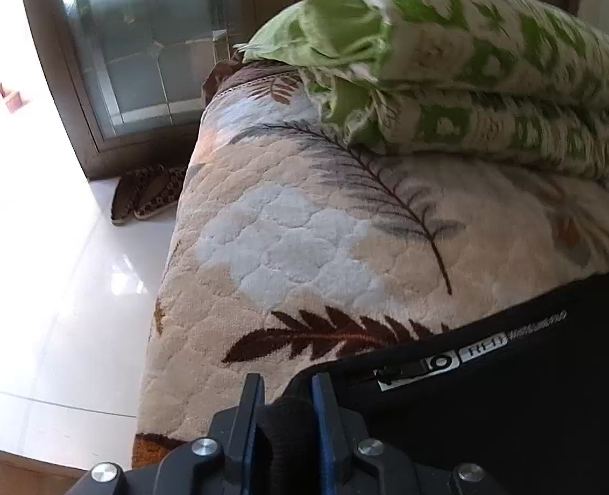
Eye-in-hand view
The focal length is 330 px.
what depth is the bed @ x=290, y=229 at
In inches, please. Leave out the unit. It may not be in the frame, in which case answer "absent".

7.9

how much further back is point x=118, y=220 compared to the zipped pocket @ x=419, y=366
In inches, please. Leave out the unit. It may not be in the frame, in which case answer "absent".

27.3

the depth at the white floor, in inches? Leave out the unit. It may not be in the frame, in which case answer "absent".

25.3

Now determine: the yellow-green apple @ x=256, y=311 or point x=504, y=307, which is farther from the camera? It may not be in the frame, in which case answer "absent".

absent

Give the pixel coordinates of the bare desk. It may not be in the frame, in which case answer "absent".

absent

